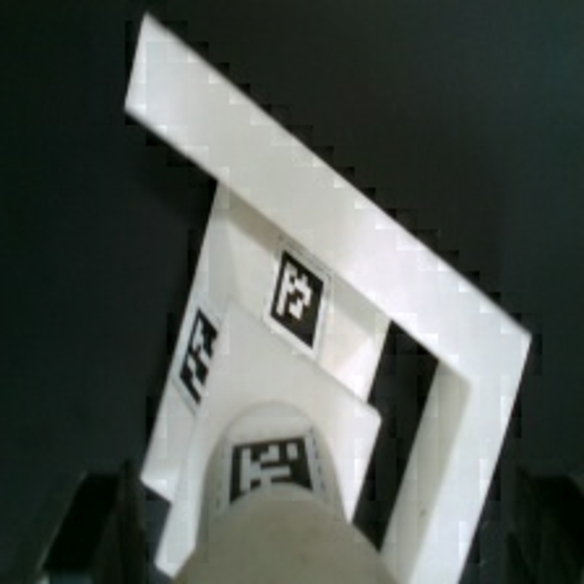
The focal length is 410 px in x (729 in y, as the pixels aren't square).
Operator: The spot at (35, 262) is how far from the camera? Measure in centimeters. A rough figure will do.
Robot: 18 centimeters.
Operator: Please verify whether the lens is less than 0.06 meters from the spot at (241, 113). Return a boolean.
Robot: False
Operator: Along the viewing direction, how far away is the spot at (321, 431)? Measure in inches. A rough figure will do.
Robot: 5 inches.
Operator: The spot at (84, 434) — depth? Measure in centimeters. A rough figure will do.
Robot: 19 centimeters.
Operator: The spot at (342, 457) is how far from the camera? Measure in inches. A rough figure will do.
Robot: 5 inches.
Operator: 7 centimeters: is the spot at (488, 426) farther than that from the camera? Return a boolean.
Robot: True
